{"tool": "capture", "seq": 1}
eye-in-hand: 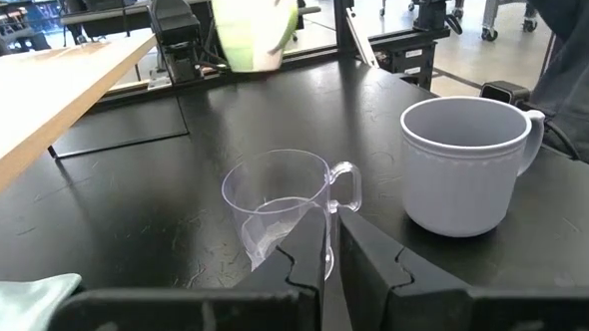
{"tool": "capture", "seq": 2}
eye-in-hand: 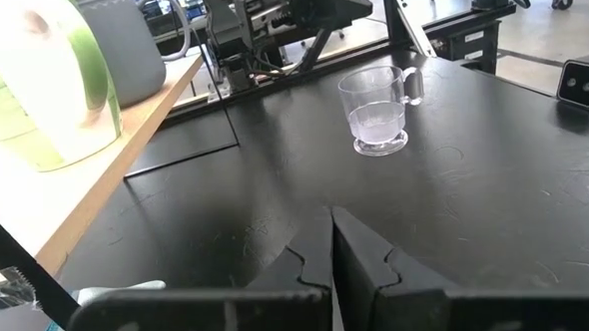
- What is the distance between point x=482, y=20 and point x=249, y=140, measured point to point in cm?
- Approximately 60.9 centimeters
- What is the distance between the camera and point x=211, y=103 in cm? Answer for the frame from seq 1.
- Approximately 59.9 centimeters
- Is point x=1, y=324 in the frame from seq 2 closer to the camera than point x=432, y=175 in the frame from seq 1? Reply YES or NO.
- NO
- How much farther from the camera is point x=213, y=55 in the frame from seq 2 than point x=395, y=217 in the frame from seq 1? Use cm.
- 38.6 centimeters
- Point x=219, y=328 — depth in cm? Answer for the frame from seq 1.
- Approximately 3.6 centimeters
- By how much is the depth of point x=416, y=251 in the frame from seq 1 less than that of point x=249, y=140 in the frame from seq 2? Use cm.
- 26.9 centimeters
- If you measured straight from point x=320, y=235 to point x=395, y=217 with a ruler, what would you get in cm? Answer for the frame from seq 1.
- Approximately 21.2 centimeters
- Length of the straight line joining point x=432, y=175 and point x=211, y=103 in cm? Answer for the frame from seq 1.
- Approximately 46.7 centimeters
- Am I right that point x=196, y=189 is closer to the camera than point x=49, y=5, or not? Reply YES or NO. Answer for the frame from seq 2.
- NO
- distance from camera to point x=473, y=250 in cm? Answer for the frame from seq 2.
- Approximately 23.3 centimeters
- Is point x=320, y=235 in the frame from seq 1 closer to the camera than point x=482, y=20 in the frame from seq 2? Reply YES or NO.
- YES
